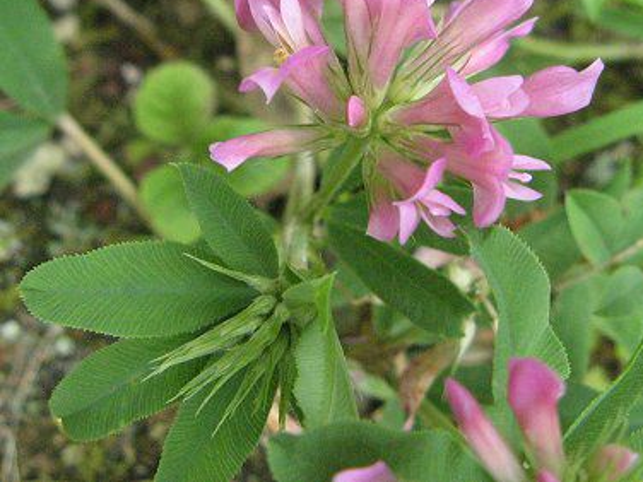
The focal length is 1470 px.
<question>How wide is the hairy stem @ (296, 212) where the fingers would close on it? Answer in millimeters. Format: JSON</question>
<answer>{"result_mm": 2}</answer>
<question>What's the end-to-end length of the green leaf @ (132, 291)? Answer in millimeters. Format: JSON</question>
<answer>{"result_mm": 27}</answer>
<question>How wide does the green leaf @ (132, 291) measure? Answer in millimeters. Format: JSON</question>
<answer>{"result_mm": 11}</answer>
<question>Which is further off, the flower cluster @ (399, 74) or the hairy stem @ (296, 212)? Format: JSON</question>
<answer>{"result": "hairy stem"}</answer>
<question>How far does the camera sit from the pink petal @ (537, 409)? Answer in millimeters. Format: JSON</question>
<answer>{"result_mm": 150}</answer>
